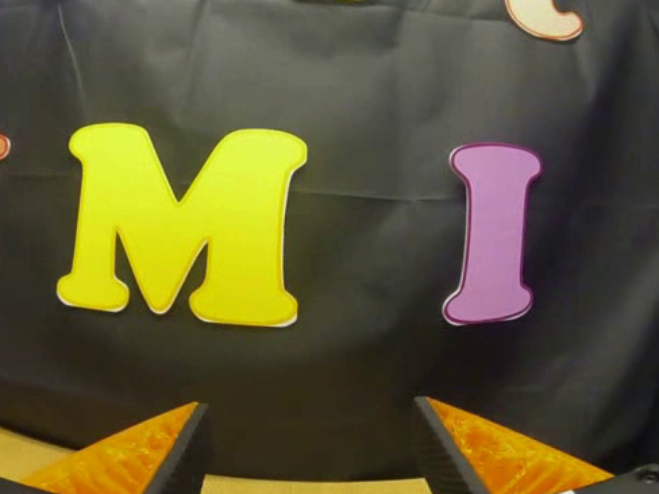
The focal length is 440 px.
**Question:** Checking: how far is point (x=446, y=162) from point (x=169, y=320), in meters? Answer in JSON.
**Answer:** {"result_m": 0.481}

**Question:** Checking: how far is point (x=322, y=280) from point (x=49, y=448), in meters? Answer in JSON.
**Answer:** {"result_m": 0.609}

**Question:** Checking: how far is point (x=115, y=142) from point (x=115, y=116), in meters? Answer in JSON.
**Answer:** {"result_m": 0.050}

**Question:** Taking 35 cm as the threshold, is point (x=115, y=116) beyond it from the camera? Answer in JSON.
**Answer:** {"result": true}

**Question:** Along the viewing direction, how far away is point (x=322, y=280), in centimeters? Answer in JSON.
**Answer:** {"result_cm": 59.3}

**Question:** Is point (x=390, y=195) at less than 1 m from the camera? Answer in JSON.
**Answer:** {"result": true}

